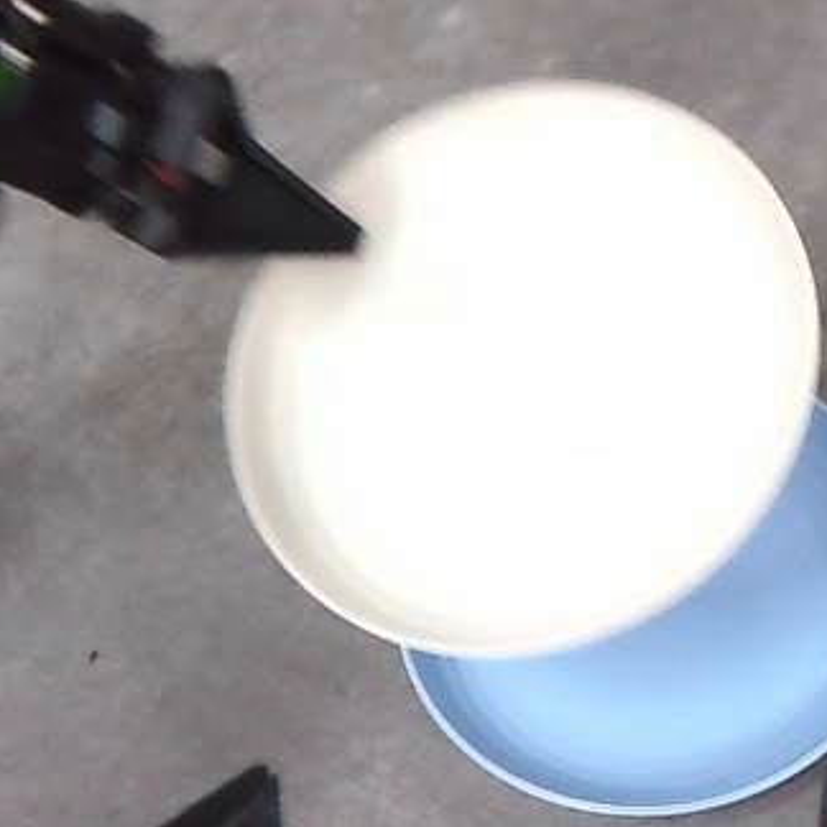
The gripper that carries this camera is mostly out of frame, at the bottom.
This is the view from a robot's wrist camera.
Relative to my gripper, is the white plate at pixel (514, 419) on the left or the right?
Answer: Should be left.
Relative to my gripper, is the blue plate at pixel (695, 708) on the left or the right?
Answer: Should be right.
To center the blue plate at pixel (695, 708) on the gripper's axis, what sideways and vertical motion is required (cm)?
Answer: Go 5.4 cm right and 14.7 cm down.
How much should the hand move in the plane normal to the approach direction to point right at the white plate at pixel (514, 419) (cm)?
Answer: It's 1.2 cm left and 3.3 cm down.
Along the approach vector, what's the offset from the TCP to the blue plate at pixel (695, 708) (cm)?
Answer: About 27.1 cm, forward only.
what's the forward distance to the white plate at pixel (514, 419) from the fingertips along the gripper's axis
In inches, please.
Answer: The white plate at pixel (514, 419): 10.4 in.
